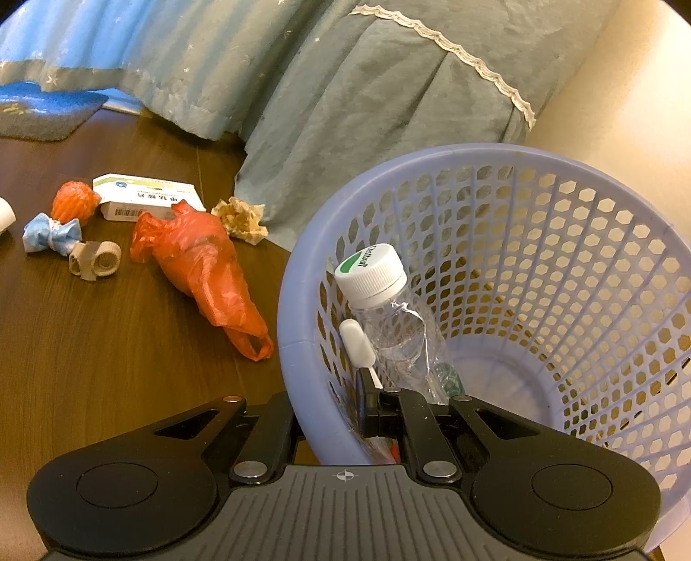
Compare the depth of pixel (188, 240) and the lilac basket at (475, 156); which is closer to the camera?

the lilac basket at (475, 156)

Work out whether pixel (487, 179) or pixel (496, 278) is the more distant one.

pixel (496, 278)

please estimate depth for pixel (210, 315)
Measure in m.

around 0.216 metres

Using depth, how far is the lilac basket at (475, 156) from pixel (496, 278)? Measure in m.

around 0.098 metres

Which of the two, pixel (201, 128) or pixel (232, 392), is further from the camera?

pixel (201, 128)

